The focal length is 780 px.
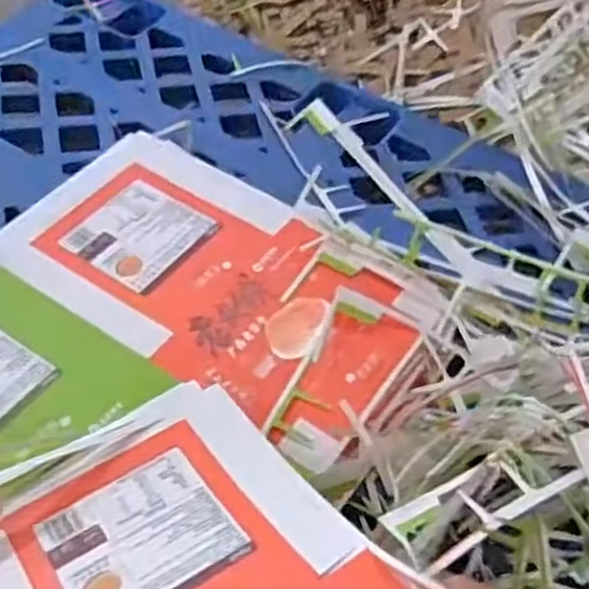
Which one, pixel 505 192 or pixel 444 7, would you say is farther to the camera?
pixel 444 7

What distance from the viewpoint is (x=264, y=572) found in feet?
2.137

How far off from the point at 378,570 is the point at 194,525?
0.175m

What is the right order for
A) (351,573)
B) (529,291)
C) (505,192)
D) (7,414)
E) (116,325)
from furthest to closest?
(505,192) → (529,291) → (116,325) → (7,414) → (351,573)

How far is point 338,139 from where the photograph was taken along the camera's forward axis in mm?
1235

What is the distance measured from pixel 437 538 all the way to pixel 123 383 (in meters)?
0.363

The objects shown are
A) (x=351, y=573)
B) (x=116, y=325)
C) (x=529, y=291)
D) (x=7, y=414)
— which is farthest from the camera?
(x=529, y=291)

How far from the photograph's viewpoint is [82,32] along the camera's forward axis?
1.348 metres

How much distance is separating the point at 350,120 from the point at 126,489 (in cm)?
74.4

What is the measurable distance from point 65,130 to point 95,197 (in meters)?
0.203

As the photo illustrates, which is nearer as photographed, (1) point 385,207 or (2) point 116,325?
(2) point 116,325

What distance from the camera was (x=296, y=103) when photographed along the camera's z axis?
127.5 cm

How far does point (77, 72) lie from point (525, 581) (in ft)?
3.324

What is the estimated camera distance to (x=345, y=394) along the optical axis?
86.5 centimetres

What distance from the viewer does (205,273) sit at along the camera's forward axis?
3.146 ft

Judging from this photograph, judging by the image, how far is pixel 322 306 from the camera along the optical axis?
3.107 feet

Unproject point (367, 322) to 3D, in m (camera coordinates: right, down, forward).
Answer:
(0.087, 0.036, 0.945)

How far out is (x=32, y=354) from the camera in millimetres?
850

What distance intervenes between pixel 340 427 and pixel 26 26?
0.944 meters

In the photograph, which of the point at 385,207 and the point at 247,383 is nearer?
the point at 247,383

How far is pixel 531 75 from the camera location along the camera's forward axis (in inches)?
55.75

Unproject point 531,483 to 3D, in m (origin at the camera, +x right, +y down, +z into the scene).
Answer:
(0.220, 0.178, 0.737)

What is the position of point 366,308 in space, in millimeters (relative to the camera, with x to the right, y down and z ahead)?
(86, 18, 955)
